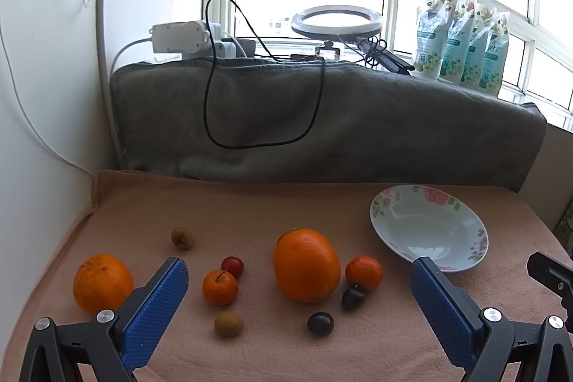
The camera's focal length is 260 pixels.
will need to grip the large orange seen at 305,260, how wide is it
a) 13.0 cm
b) 6.3 cm
b
I need to know which is nearer the camera, the flowered white bowl seen at 419,222 or the red cherry tomato seen at 231,264.
a) the flowered white bowl
b) the red cherry tomato
b
Let me check the distance from the large orange seen at 305,260 to the red cherry tomato seen at 231,264.
a) 8.8 cm
b) 4.6 cm
c) 2.4 cm
a
